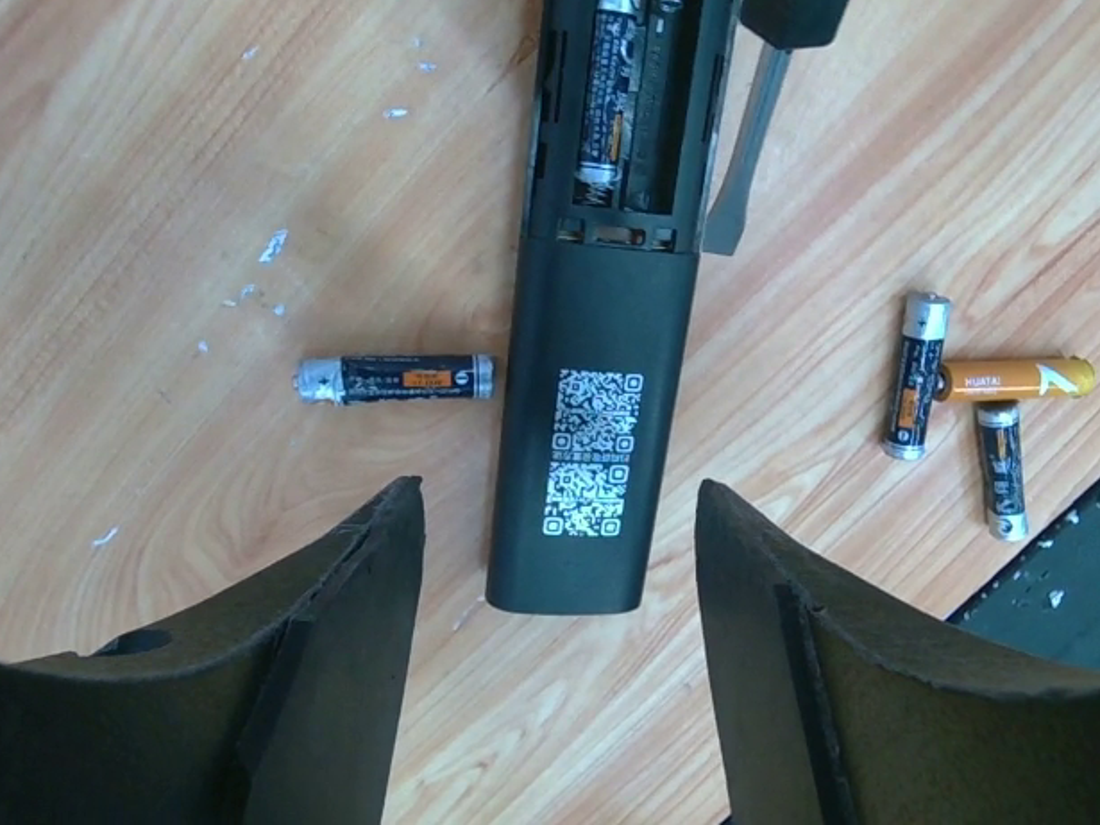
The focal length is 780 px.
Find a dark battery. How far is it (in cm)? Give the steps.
Position in the image: (392, 378)
Endpoints: (294, 383), (492, 374)
Size in the image = √((492 − 294)² + (383 − 374)²) = 198 px
True size ≈ 4.2 cm
Depth = focal length × true size ÷ size in the image = 780 × 4.2 ÷ 198 = 16.5 cm
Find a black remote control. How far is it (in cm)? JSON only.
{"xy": [592, 416], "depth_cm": 17.1}
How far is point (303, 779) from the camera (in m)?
0.079
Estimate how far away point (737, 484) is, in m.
0.204
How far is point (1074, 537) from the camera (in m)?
0.230
